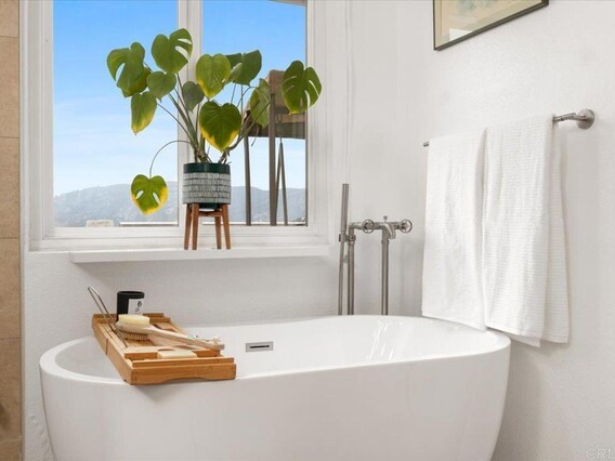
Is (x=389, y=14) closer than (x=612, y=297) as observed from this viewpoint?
No

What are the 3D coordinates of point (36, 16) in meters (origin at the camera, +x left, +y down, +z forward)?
(1.00, -0.79, 2.20)

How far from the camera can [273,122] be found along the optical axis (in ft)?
8.62

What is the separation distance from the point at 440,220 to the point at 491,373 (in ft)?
2.28

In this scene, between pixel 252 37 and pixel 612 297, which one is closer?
pixel 612 297

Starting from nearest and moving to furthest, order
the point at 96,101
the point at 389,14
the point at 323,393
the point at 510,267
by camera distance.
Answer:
the point at 323,393, the point at 510,267, the point at 96,101, the point at 389,14

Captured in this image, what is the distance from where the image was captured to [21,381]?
203cm

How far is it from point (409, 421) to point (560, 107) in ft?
3.59

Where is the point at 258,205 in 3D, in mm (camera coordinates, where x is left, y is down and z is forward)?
(216, -111, 2622)

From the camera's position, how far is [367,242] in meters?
2.70

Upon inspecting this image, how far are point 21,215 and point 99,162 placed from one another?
42cm

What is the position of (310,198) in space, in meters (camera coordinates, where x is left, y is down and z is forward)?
(-0.01, -0.14, 2.69)

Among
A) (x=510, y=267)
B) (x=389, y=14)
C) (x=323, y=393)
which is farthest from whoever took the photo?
(x=389, y=14)

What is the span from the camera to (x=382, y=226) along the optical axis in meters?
2.46

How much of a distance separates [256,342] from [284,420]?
0.73 m

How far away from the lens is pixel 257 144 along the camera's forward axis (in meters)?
2.60

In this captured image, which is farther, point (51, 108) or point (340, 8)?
point (340, 8)

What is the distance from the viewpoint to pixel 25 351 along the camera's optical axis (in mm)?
2058

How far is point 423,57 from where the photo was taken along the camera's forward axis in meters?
2.62

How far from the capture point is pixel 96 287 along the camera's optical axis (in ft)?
7.16

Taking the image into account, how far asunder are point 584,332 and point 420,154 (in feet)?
3.53

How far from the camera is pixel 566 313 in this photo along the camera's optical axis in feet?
6.11

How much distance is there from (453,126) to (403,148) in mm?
338
